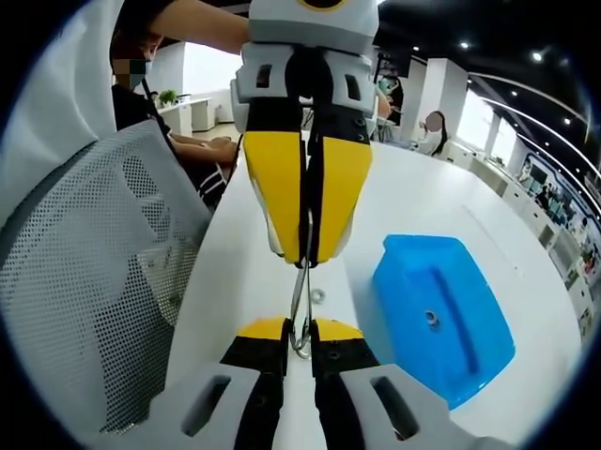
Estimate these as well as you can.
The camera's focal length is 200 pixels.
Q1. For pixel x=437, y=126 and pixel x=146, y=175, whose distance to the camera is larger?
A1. pixel x=437, y=126

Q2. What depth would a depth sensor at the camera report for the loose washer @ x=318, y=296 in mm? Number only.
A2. 183

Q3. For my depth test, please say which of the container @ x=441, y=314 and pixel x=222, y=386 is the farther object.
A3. container @ x=441, y=314

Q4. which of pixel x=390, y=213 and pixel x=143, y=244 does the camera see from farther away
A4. pixel x=390, y=213

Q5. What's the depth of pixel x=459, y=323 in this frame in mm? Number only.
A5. 154

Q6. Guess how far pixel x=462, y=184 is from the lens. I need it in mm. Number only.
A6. 566

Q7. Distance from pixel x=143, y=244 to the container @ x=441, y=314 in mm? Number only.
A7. 342

